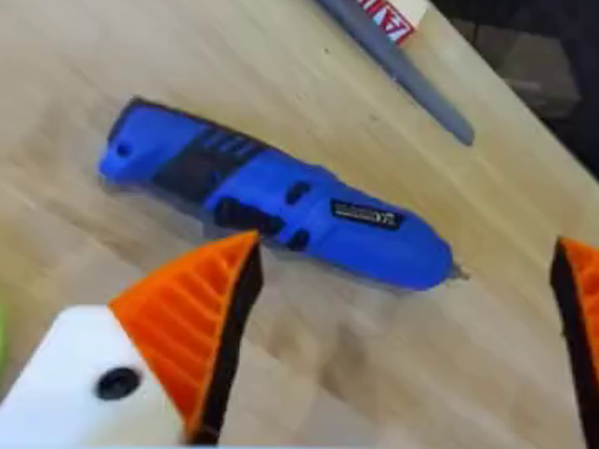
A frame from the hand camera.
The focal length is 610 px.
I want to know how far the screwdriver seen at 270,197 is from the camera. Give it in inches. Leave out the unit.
12.1
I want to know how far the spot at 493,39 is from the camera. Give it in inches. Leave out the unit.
74.0
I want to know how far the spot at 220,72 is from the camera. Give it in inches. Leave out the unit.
14.0
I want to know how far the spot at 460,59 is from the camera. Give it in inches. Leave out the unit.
18.8
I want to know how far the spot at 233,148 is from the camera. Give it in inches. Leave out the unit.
12.0
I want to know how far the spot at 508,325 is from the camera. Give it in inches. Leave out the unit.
16.7
